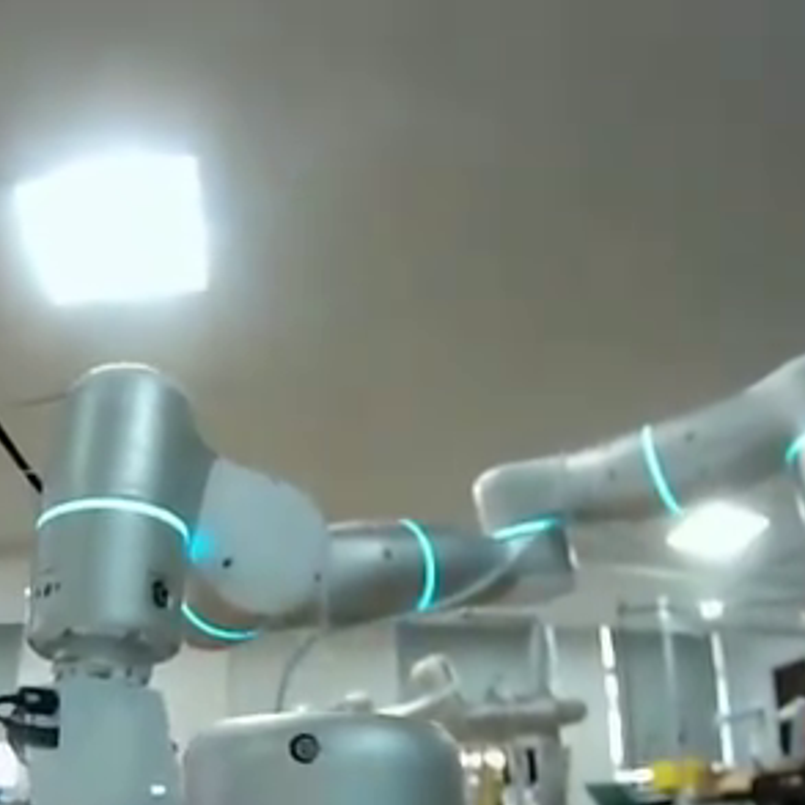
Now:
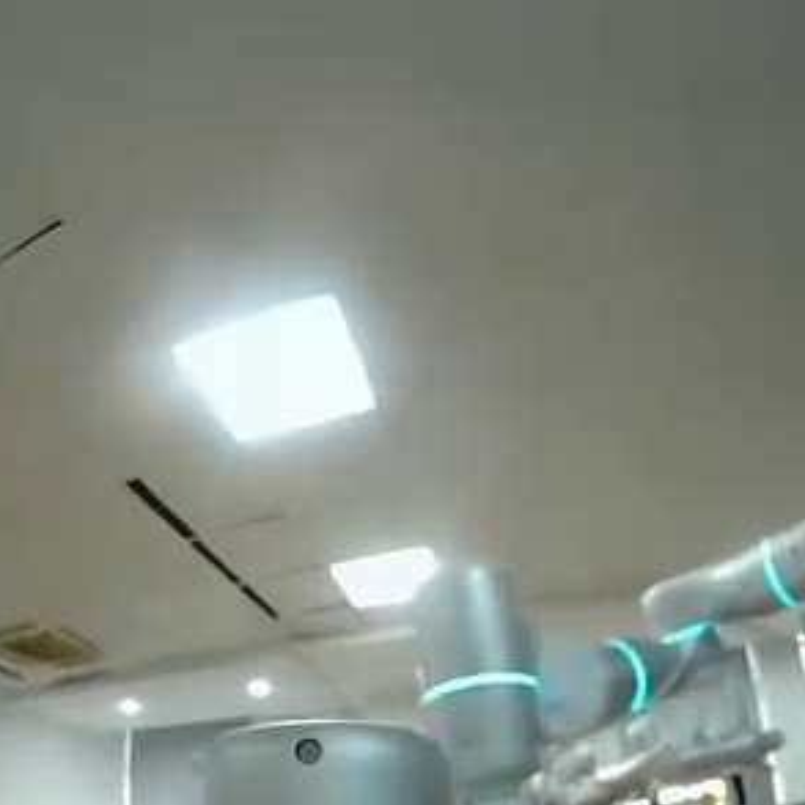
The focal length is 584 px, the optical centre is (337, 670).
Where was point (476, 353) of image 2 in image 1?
[332, 253]
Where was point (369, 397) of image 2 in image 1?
[203, 276]
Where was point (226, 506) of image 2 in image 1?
[27, 378]
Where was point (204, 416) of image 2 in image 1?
[26, 270]
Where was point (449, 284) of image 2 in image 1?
[325, 173]
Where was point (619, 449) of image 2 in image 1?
[458, 392]
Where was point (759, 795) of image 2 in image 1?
[552, 769]
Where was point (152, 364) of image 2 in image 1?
out of view
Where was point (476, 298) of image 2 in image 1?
[350, 194]
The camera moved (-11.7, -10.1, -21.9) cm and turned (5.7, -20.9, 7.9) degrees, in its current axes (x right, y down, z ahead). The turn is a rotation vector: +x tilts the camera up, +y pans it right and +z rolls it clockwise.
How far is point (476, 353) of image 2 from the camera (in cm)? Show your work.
Match in image 1: (332, 253)
Lens distortion: too large to triangulate
Depth ~ 193.4 cm
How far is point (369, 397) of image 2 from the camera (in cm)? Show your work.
Match in image 1: (203, 276)
Lens distortion: too large to triangulate
Depth ~ 206.1 cm
